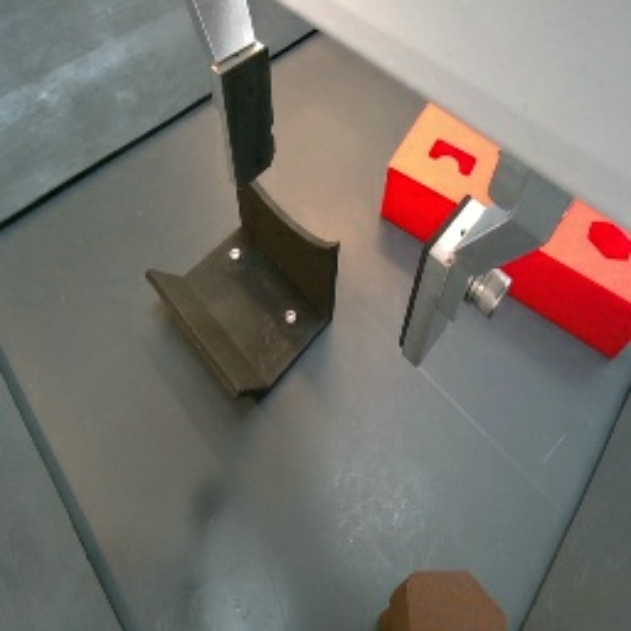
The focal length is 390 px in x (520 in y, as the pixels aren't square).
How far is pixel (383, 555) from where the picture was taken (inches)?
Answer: About 10.3 inches.
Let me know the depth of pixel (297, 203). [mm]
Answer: About 408 millimeters.
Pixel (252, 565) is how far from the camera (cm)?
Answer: About 25.8 centimeters.
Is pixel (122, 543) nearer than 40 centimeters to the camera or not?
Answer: Yes.
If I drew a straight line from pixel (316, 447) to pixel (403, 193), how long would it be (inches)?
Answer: About 7.8 inches.
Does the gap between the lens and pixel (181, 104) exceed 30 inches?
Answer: No.
